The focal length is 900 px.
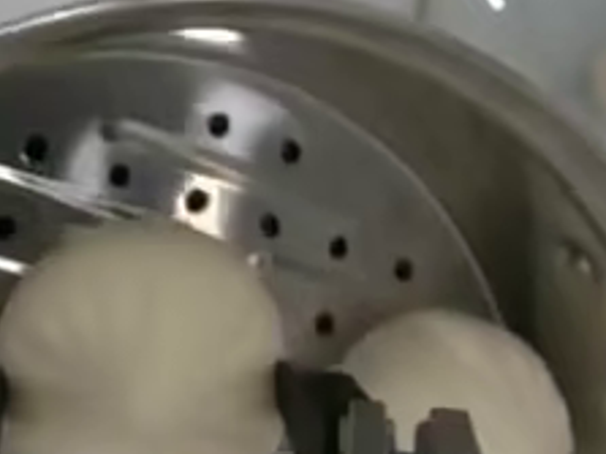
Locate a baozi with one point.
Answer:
[139,349]

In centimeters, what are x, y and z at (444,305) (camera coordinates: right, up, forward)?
(4.2, -2.4, 30.0)

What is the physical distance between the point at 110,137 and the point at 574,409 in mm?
167

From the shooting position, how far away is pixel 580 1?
0.522 m

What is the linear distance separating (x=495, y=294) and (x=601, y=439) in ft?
0.167

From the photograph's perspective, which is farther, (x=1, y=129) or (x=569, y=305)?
(x=569, y=305)

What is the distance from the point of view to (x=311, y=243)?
278mm

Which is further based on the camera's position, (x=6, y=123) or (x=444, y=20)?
(x=444, y=20)

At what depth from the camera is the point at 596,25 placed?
1.733ft

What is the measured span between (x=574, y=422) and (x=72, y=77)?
0.186 meters

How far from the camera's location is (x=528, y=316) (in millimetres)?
300

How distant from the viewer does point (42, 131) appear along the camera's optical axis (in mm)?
233

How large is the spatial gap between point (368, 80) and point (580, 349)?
0.106 m

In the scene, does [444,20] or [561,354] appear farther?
[444,20]

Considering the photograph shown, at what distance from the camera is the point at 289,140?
0.269 m

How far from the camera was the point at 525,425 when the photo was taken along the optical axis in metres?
0.277

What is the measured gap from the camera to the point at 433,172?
27.9cm

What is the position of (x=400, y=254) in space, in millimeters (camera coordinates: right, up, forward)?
(28, -8, 291)
